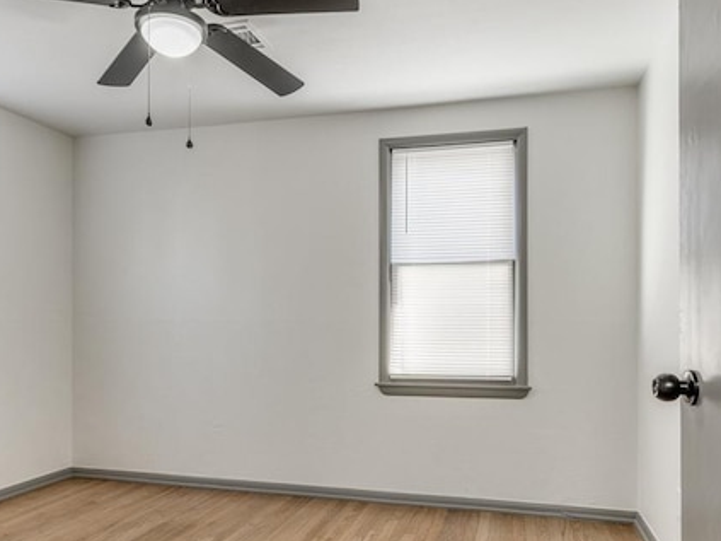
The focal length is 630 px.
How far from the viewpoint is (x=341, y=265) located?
4.07 metres

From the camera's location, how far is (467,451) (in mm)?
3820

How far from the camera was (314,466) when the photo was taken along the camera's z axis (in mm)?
3994

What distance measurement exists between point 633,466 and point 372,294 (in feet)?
5.90

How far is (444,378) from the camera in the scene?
12.8ft

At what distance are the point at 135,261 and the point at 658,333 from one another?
330 centimetres

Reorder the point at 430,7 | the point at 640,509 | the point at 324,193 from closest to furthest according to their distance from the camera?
1. the point at 430,7
2. the point at 640,509
3. the point at 324,193

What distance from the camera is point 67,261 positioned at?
14.5 ft

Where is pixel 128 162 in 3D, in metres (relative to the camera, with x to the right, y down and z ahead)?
(-1.67, -0.77, 4.45)

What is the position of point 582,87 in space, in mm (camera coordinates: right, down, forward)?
(1249, -1029, 3796)

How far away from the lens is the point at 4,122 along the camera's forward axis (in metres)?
3.91

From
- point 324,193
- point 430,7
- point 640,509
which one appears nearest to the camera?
point 430,7

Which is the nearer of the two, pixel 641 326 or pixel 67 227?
pixel 641 326

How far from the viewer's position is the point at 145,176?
174 inches

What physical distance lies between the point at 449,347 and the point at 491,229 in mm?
760

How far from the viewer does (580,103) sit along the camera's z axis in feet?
12.6

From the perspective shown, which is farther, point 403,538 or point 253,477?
point 253,477

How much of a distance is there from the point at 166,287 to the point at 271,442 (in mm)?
1310

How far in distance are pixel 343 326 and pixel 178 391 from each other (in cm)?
127

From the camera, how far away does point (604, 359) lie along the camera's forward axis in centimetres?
372

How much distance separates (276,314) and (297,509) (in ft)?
4.07

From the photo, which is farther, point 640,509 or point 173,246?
point 173,246

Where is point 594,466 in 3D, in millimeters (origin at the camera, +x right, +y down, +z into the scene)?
(1341, 1138, 3687)
